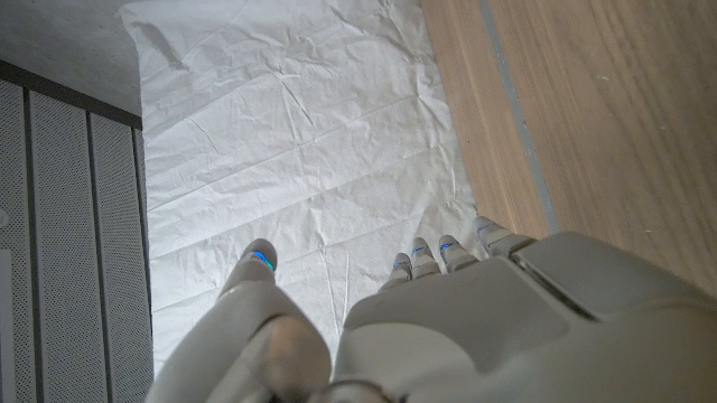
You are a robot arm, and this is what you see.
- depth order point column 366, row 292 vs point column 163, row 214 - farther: point column 163, row 214
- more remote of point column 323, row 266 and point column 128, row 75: point column 128, row 75
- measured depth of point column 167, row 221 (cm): 66.7
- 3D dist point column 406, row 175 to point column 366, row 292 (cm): 24.2
